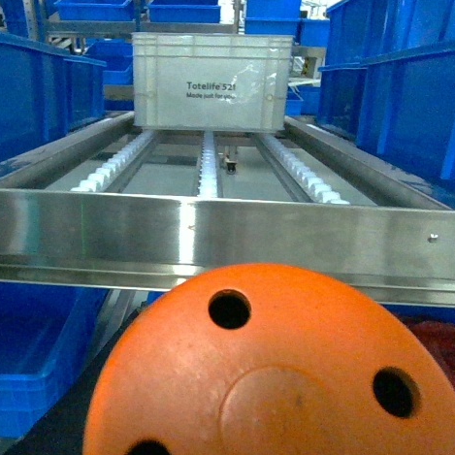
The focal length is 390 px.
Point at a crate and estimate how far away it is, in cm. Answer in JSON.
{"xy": [243, 70], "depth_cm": 94.6}
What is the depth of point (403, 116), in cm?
60.0
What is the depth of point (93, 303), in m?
1.080
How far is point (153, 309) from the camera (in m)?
0.078
